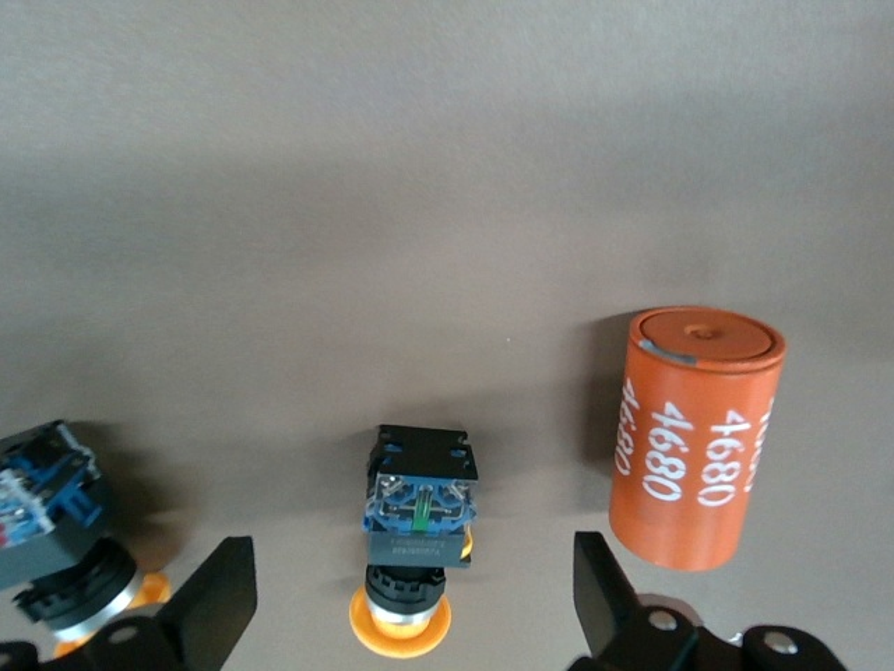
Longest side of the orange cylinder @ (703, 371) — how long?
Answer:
My estimate is 8.8 centimeters.
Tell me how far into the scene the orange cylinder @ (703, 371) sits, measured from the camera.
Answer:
The camera is 15.3 centimeters from the orange cylinder @ (703, 371).
